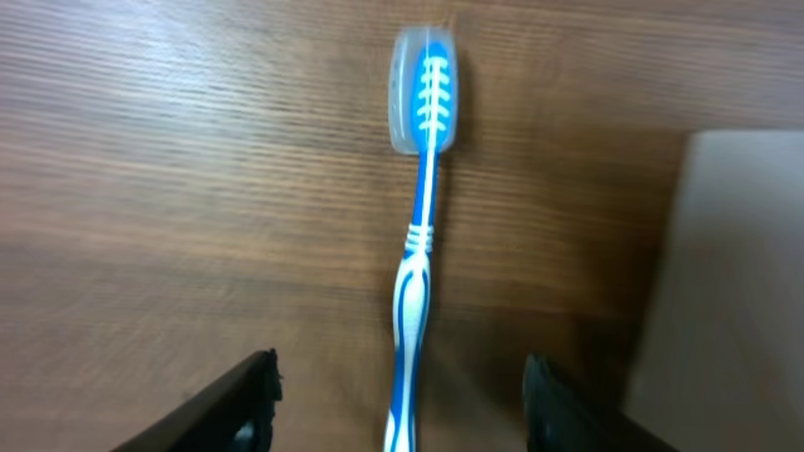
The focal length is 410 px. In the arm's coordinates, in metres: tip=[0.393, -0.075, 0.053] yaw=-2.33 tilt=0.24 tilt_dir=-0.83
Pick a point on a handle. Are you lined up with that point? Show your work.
Handle: pixel (415, 315)
Spot straight below the gripper: (398, 295)
Gap right in the picture ≈ 0.006 m
Gap up in the picture ≈ -0.008 m
Picture right, in the arm's axes = (cos(yaw), sin(yaw)) = (cos(-2.33), sin(-2.33)) = (-0.688, -0.725)
Picture up, in the arm's axes = (-sin(yaw), cos(yaw)) = (0.725, -0.688)
Move = gap right × picture right + gap up × picture up = 0.006 × (-0.688, -0.725) + (-0.008) × (0.725, -0.688) = (-0.010, 0.001) m
Goal = tip + move = (0.393, -0.075) + (-0.010, 0.001) = (0.383, -0.074) m
Length of the move = √((-0.010)² + 0.001²) = 0.010 m
Lined up (within 0.02 m)? 0.010 < 0.02, so yes
